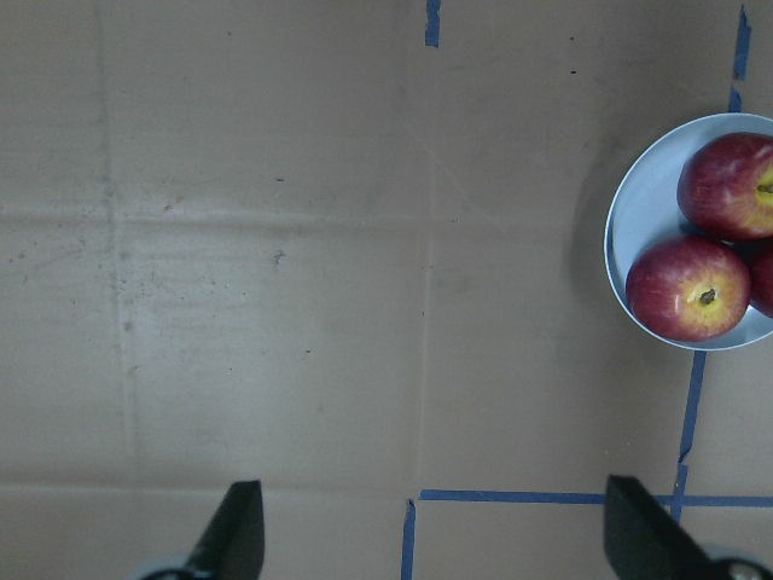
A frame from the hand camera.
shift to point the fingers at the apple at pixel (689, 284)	19.6 centimeters to the right / 4.1 centimeters up
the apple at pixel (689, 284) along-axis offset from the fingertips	23.2 centimeters
